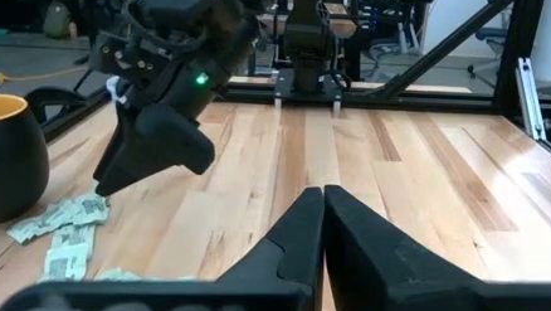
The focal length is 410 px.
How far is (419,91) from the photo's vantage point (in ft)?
2.662

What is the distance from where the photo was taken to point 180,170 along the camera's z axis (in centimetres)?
51.8

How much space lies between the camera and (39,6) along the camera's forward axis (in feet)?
14.071

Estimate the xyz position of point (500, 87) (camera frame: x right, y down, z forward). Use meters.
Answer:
(0.425, -0.128, 0.746)

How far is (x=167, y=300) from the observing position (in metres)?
0.036

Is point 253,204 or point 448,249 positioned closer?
point 448,249

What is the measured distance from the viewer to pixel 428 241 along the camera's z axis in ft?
1.320

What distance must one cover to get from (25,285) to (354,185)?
34.4 centimetres

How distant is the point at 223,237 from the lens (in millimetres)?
400

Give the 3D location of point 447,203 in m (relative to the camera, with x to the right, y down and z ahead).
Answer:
(0.199, 0.055, 0.468)

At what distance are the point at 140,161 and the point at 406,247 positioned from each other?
1.072ft

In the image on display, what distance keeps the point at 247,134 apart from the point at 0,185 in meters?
0.332

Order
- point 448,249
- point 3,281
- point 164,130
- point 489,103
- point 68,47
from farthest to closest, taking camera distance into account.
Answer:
point 68,47, point 489,103, point 448,249, point 3,281, point 164,130

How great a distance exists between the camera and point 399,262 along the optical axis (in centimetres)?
6.5

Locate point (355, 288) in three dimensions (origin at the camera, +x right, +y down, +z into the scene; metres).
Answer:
(0.015, 0.024, 0.076)

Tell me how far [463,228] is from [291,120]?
1.151ft

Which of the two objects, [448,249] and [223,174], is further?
[223,174]

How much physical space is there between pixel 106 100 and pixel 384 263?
0.754m

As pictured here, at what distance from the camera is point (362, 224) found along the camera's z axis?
8.0cm

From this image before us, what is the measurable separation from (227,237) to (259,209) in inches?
2.29

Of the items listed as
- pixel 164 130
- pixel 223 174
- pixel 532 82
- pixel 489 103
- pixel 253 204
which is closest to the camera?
pixel 164 130

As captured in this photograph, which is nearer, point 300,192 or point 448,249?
point 448,249

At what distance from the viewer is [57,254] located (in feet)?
1.190
